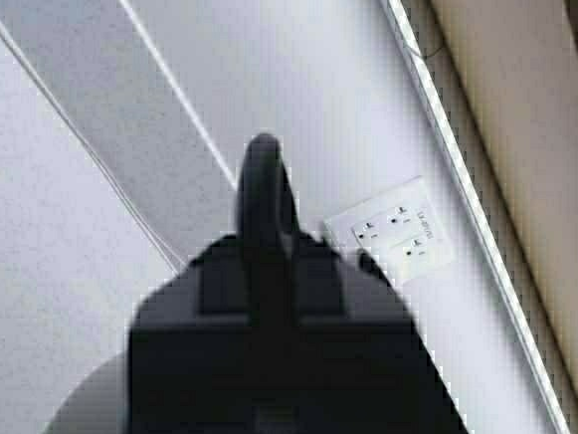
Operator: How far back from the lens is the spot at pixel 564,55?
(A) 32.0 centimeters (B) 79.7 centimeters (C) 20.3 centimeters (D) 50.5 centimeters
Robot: (A)
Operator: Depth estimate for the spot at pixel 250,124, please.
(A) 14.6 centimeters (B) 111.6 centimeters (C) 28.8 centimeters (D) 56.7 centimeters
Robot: (D)
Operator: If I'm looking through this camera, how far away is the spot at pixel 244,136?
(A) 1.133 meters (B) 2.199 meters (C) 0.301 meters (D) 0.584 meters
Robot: (D)
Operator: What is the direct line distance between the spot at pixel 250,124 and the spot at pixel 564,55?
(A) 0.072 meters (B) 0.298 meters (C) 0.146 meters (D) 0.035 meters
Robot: (B)
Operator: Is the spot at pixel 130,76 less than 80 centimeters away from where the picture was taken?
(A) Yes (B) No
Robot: (A)
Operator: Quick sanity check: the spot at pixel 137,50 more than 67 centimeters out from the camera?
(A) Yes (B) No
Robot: (B)
